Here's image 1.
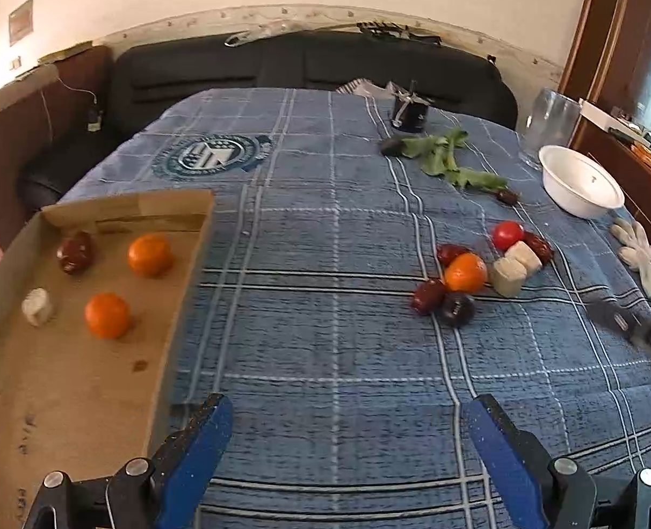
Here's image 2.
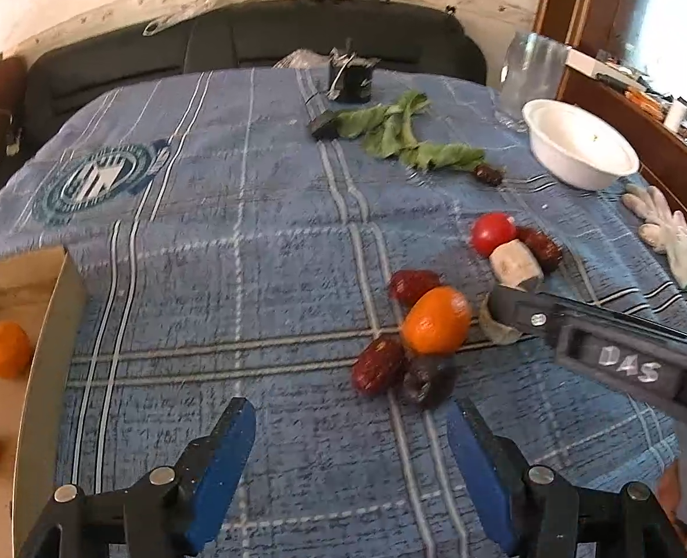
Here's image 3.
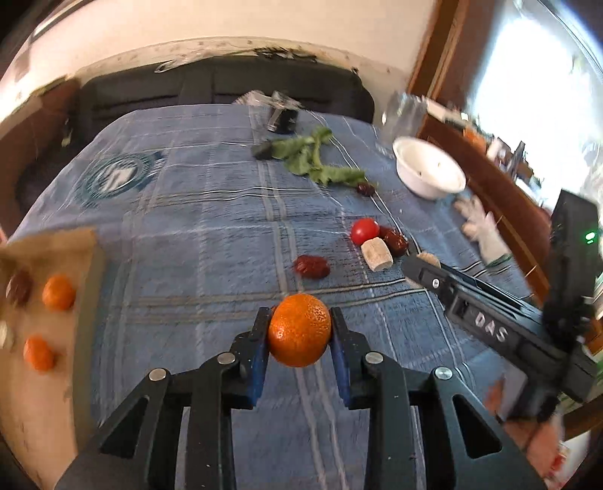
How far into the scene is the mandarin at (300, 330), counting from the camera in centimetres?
9.7 centimetres.
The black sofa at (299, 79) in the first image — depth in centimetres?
116.7 centimetres.
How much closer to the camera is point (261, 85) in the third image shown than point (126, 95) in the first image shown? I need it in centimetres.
25.4 centimetres.
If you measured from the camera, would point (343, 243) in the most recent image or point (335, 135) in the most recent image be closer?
Point (343, 243) in the most recent image.
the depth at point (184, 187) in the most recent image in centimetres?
25.9 centimetres.
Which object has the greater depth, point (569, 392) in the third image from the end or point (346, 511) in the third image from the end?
Point (569, 392) in the third image from the end.
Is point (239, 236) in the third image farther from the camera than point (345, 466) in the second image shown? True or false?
True.
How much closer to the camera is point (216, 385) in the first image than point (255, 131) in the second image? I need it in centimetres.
16.7 centimetres.
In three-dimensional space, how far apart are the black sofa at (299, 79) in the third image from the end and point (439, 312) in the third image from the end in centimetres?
123.5 centimetres.
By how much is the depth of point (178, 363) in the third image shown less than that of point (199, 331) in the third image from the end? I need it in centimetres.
6.6 centimetres.
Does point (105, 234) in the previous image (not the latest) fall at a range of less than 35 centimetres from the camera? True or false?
True.
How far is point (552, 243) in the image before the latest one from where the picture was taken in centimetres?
22.0 centimetres.
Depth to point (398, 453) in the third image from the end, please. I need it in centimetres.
15.4 centimetres.
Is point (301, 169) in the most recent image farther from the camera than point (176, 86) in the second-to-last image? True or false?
False.
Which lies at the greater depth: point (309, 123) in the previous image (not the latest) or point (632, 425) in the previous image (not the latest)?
Point (309, 123) in the previous image (not the latest).
